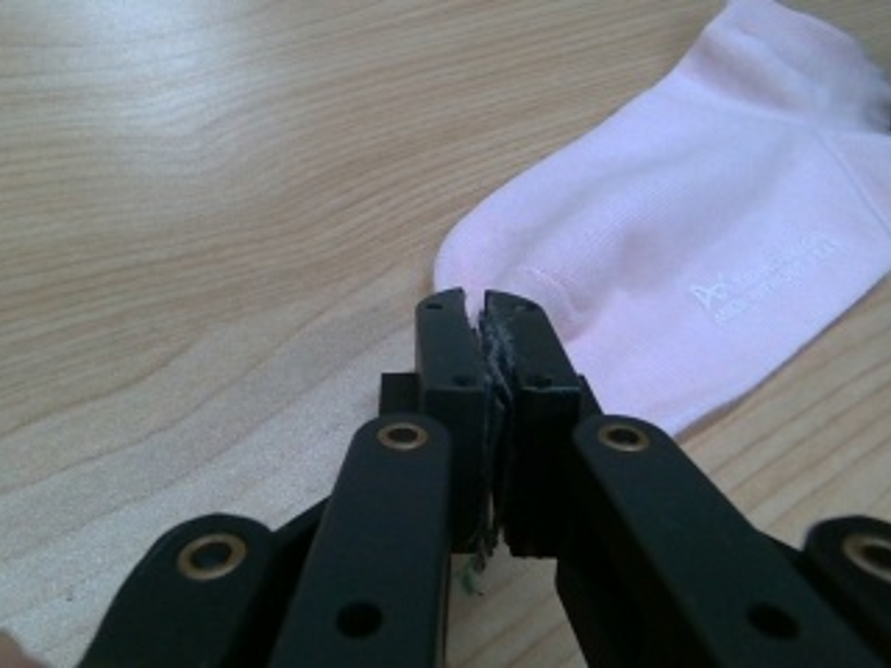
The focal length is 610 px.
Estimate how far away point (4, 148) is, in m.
0.118
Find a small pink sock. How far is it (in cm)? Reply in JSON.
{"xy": [700, 232], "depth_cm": 13.9}
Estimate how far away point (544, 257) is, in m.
0.115
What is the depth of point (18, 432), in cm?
9.3
